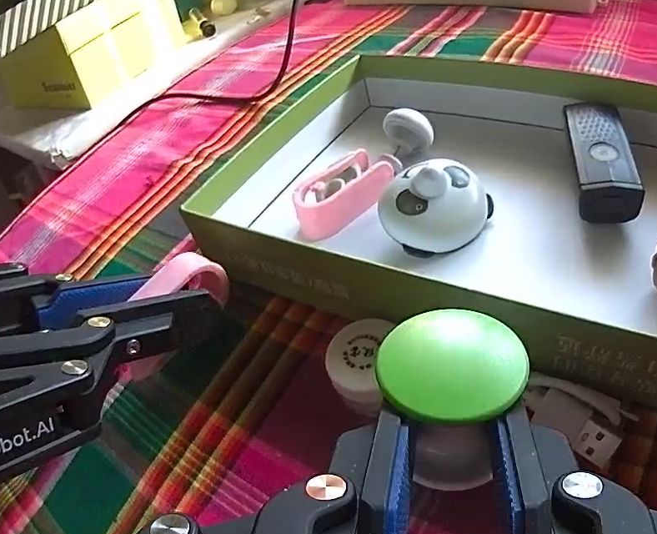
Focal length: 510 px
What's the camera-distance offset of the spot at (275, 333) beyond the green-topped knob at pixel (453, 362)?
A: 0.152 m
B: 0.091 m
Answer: B
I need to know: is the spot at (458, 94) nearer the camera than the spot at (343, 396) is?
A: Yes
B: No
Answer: B
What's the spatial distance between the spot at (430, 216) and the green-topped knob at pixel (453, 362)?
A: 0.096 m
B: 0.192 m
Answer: A
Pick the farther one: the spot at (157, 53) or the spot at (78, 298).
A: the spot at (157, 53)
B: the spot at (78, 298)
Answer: A
